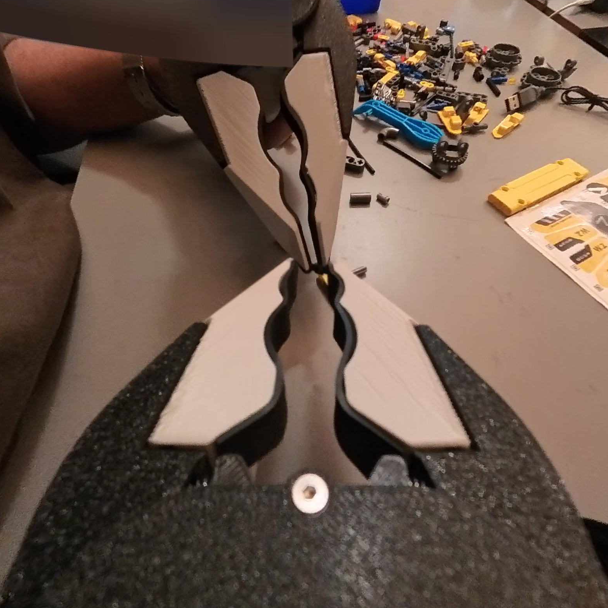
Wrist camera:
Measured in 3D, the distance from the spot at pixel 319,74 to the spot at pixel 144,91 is 6.3 inches.
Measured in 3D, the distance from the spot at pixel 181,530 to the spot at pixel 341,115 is 6.6 inches.
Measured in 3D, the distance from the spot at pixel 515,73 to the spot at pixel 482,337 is 13.5 inches.
